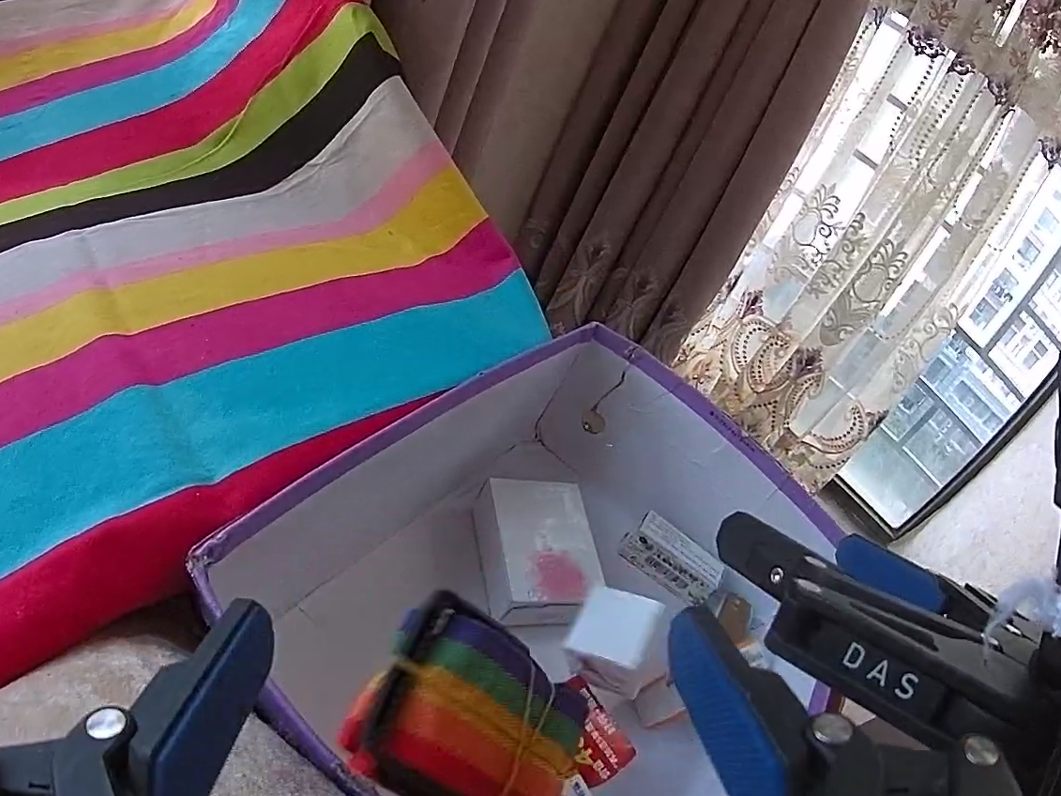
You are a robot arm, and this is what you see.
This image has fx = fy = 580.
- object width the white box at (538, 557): 7 centimetres.
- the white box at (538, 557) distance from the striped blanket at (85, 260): 33 centimetres.
